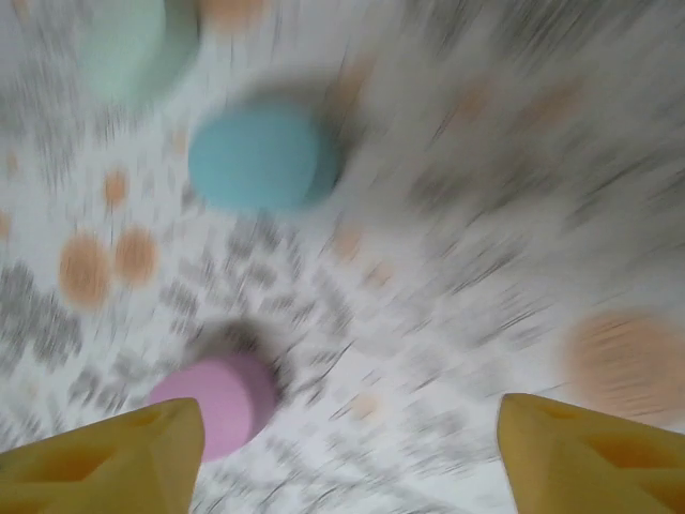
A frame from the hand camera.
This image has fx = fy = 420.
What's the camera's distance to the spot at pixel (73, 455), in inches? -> Looking through the camera, the spot at pixel (73, 455) is about 2.8 inches away.
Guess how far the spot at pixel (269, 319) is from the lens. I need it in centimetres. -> In this image, the depth of the spot at pixel (269, 319) is roughly 18.6 centimetres.
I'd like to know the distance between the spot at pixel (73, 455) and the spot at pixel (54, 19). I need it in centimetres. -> The direct distance between the spot at pixel (73, 455) and the spot at pixel (54, 19) works out to 25.7 centimetres.
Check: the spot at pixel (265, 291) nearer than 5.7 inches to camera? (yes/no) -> no
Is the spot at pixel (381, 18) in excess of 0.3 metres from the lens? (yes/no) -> no
